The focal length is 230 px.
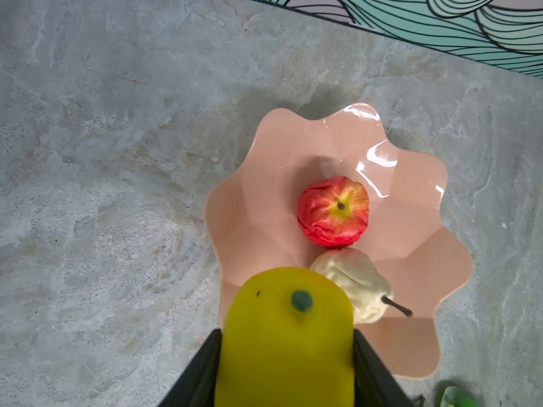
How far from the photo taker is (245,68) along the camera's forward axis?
0.950 ft

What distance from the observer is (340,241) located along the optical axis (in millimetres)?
201

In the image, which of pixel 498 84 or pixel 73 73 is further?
pixel 498 84

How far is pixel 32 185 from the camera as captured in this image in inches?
9.03

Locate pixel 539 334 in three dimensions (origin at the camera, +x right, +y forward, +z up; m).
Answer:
(0.365, 0.287, -0.165)

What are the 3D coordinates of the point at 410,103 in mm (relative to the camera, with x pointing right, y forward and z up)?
(201, 322, 134)

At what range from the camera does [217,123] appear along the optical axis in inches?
10.63

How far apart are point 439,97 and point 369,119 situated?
19.7 cm

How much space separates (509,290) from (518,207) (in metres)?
0.12

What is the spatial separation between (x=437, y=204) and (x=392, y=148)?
2.83 inches

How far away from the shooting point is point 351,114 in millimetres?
228

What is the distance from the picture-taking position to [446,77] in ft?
1.12

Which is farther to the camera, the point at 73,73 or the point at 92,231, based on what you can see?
the point at 73,73

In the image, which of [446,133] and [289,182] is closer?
[289,182]

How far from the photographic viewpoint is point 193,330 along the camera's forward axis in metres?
0.23

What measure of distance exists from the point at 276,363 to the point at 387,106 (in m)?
0.34

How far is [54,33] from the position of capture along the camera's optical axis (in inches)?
10.23
